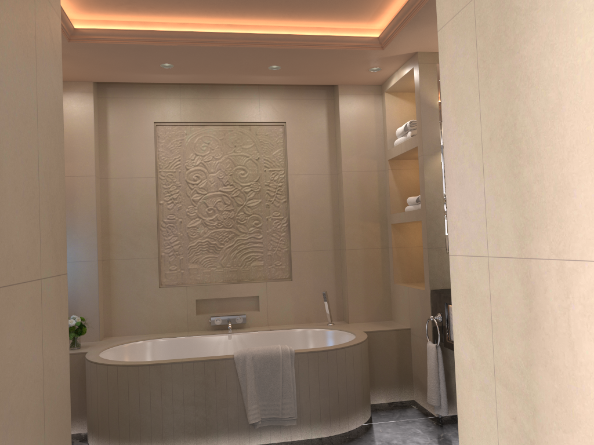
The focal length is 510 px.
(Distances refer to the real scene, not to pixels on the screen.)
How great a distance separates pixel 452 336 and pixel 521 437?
208 cm

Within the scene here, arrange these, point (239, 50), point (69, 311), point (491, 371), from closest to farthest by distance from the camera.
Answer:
point (491, 371)
point (239, 50)
point (69, 311)

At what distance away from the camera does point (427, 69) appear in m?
3.56

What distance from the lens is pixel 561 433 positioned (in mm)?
998

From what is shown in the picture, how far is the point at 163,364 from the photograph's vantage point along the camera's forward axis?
3.04m

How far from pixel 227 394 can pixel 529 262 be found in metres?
2.40

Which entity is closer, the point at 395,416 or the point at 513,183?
the point at 513,183

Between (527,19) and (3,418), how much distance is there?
1.23m

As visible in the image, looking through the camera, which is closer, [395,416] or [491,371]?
[491,371]

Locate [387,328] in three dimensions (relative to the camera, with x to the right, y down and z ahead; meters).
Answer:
(0.68, 0.80, 3.86)

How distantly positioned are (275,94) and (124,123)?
1241 mm

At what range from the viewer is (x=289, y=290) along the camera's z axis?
425 centimetres

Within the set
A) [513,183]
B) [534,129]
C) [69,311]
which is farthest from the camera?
[69,311]

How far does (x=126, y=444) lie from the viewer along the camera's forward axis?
302 centimetres

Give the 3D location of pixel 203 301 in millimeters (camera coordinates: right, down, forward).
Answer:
(-753, 640, 4161)

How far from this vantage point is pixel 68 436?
4.02 ft

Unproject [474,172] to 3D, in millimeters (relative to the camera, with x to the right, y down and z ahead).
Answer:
(444, -124, 1288)

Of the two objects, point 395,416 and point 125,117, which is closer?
point 395,416

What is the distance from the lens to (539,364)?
1.06 metres

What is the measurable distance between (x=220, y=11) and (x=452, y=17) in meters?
2.12

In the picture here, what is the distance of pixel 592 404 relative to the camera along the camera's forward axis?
91cm

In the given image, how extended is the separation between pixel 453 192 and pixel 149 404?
7.76 ft

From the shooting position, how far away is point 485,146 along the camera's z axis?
1230 millimetres
